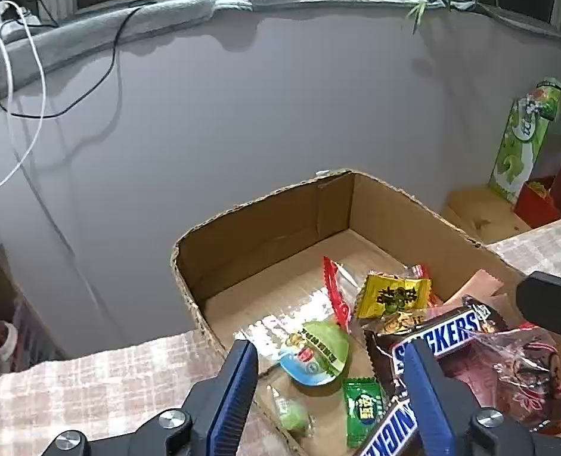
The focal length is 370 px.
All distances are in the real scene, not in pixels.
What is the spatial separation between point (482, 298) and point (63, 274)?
0.685 metres

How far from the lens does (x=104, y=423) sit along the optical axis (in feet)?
0.619

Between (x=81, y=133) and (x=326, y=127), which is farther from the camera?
(x=326, y=127)

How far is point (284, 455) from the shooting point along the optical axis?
0.176 meters

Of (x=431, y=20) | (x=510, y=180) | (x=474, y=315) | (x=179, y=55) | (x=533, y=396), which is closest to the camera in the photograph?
(x=533, y=396)

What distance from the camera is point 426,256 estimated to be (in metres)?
0.253

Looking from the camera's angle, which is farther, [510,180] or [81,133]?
[510,180]

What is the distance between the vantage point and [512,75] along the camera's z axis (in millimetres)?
627

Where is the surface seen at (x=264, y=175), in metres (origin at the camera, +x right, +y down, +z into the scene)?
(-0.028, -0.090, 0.625)

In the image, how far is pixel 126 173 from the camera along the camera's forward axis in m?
0.550

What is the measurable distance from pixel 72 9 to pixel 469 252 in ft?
4.210

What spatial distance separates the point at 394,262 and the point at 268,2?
405 millimetres

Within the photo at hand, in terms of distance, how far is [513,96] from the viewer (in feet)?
2.164

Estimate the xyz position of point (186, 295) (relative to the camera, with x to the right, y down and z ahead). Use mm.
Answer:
(-51, 35, 190)

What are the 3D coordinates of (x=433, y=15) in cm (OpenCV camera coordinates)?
(24.7, -37.4, 51.7)

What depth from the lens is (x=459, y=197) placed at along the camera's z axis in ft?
2.569

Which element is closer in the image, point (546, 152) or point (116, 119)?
point (116, 119)

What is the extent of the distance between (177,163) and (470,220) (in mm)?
603

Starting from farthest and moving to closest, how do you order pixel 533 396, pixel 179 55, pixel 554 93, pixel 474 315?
pixel 554 93 → pixel 179 55 → pixel 474 315 → pixel 533 396

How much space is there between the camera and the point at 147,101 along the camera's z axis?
19.49 inches

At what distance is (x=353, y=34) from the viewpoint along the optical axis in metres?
0.515

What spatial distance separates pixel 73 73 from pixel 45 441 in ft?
1.512

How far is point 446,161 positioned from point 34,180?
79.6 centimetres
